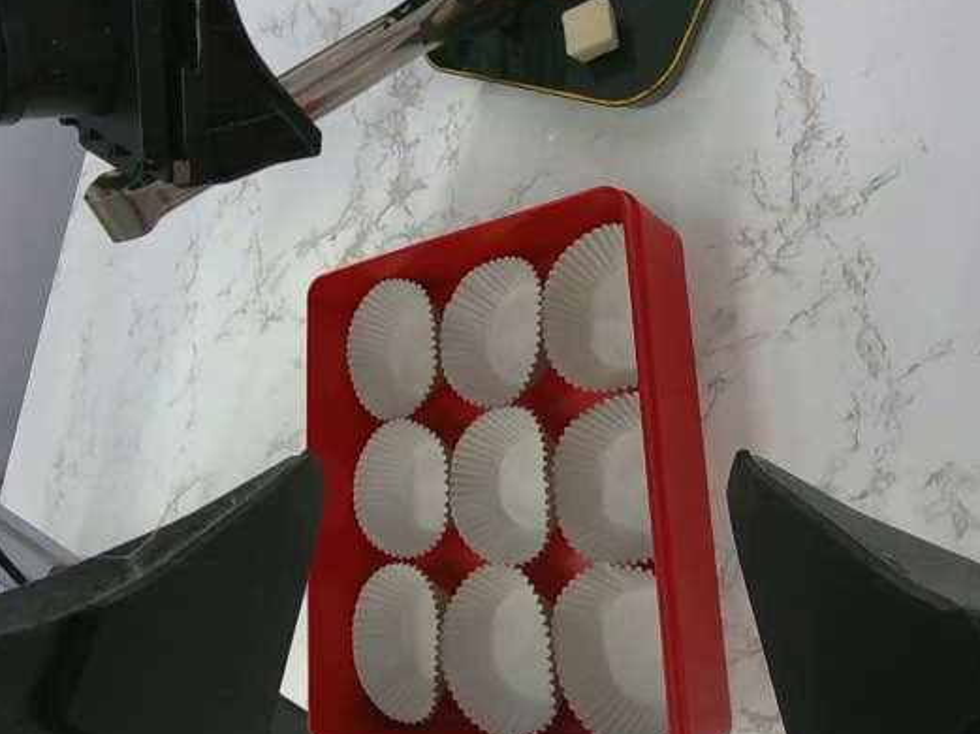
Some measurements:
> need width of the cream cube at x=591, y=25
2.8 cm.
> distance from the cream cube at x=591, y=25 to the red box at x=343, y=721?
38.8 cm.
